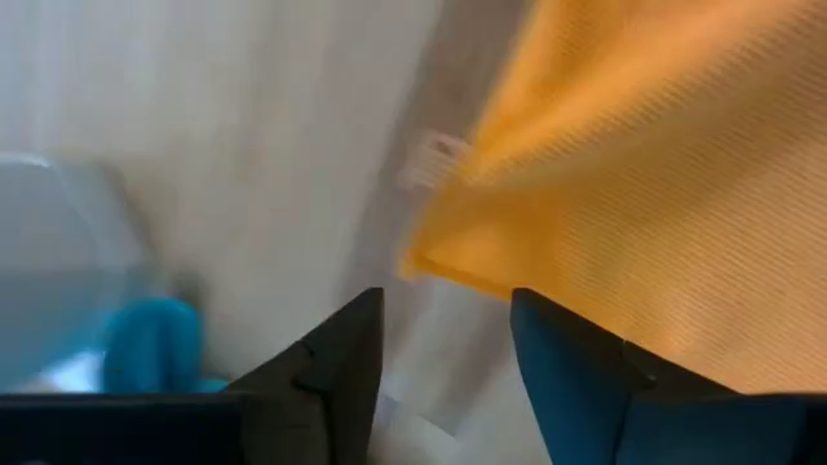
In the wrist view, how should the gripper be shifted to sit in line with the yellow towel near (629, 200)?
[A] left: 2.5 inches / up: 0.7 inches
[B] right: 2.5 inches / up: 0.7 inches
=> B
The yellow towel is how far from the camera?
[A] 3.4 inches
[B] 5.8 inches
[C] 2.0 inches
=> B
